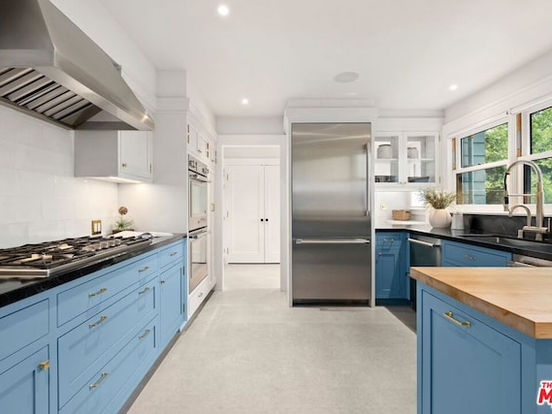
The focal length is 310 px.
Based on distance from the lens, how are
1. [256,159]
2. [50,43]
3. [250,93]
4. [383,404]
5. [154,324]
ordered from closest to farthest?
[50,43]
[383,404]
[154,324]
[250,93]
[256,159]

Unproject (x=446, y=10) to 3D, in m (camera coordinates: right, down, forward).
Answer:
(1.12, -1.29, 2.05)

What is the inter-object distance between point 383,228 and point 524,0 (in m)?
2.36

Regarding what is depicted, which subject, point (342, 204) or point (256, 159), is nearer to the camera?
point (342, 204)

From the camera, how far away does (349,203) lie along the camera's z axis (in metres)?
3.59

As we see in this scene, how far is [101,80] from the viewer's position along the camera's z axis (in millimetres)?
1503

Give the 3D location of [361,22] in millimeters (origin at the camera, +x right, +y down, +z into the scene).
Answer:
(605, -1307, 2206)

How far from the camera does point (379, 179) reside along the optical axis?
13.4 feet

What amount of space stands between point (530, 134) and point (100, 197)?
12.6 ft

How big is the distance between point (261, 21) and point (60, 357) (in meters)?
2.24

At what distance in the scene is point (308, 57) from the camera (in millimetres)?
2711

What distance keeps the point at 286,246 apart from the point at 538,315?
3571mm

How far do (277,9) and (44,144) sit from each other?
1710 millimetres

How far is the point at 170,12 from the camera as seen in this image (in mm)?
2078

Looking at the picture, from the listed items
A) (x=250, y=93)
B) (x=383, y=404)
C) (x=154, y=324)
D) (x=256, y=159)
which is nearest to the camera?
(x=383, y=404)

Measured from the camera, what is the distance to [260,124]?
439 cm

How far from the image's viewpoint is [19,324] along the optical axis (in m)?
0.97

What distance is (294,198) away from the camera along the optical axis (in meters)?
3.60

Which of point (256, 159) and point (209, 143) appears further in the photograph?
point (256, 159)

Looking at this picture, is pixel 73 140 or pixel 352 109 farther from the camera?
pixel 352 109

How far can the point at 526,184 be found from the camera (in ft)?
9.56

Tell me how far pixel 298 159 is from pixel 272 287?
1.99 metres

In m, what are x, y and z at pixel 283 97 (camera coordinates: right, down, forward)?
(0.09, -1.29, 3.65)
